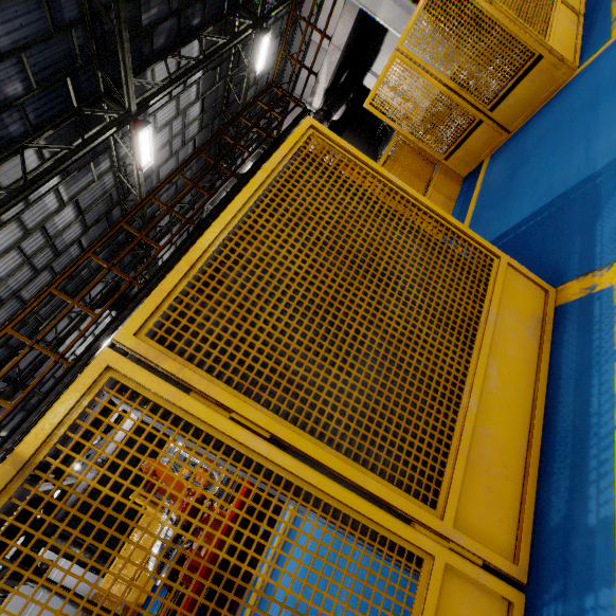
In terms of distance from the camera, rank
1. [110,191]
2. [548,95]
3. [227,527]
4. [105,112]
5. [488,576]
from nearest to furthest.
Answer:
[488,576]
[227,527]
[548,95]
[105,112]
[110,191]

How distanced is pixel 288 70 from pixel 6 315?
21.1m

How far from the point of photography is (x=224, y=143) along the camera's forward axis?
66.8ft

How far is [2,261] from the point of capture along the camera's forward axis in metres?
9.97

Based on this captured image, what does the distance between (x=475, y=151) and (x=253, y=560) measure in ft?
24.0

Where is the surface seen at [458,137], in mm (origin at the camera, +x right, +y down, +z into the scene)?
(2632, -2987, 6095)

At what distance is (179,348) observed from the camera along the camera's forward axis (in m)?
1.66

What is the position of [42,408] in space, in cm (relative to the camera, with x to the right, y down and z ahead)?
(-455, 172, 562)

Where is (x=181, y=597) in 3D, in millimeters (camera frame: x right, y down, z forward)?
(-2472, 5644, 6391)

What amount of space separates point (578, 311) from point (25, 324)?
16207 mm

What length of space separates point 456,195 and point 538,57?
2.00 meters

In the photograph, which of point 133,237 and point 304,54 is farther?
point 304,54

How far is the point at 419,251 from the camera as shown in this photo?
253cm

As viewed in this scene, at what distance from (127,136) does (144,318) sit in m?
13.4

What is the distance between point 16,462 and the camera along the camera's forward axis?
3.74 feet

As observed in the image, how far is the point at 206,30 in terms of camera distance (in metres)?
12.5

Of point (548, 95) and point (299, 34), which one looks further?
point (299, 34)

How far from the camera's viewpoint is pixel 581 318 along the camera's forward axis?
2.28 metres

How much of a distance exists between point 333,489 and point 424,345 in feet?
3.20

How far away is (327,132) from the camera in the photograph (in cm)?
240

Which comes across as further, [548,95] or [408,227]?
[548,95]

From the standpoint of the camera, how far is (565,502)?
1.71 meters

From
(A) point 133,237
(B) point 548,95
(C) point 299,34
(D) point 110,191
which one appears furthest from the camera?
(C) point 299,34
